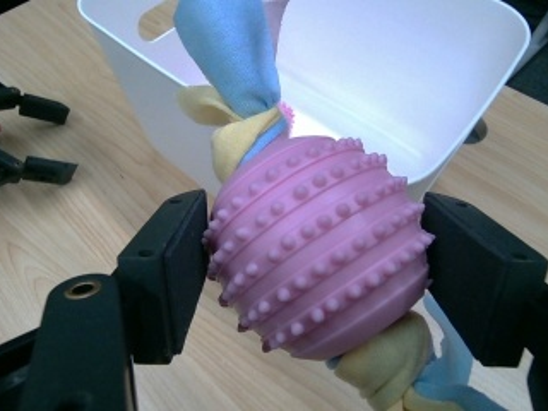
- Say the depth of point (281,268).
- About 8.0 cm
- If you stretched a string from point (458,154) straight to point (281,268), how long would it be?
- About 33.4 cm
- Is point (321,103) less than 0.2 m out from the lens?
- No
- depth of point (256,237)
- About 8.3 cm
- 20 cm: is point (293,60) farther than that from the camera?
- Yes
